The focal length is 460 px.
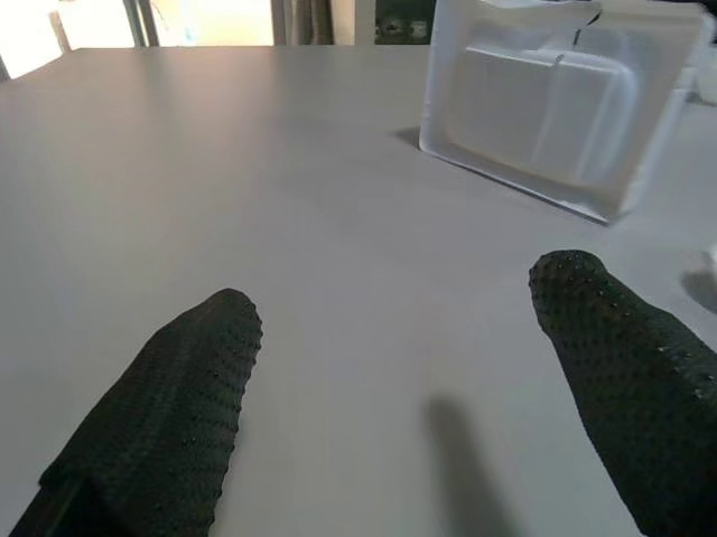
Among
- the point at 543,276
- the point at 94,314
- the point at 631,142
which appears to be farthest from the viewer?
the point at 631,142

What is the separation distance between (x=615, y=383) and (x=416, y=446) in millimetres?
74

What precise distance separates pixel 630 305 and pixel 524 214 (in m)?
0.189

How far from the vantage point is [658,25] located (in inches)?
8.01

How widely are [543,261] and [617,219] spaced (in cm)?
18.9

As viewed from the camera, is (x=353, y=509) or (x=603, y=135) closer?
(x=353, y=509)

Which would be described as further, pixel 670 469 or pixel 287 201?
pixel 287 201

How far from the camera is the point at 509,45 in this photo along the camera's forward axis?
249mm

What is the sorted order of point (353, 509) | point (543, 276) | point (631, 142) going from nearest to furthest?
point (543, 276) → point (353, 509) → point (631, 142)

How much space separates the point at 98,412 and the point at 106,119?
1.266 ft

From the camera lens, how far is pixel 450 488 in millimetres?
122

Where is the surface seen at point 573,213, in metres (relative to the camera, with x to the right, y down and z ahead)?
(0.119, -0.032, 0.253)

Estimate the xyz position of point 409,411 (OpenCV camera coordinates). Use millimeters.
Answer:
(15, 45, 143)

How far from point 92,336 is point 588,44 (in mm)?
261

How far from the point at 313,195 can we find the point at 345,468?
0.565 ft

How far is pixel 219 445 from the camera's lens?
75 mm

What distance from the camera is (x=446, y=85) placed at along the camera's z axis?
28.5cm

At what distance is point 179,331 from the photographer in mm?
74

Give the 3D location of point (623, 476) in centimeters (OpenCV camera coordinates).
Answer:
(4.1, 3.2, 7.0)

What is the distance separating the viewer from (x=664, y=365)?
0.203 feet

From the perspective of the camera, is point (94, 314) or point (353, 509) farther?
point (94, 314)

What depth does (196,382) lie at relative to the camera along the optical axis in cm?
6.8

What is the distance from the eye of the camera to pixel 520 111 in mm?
253
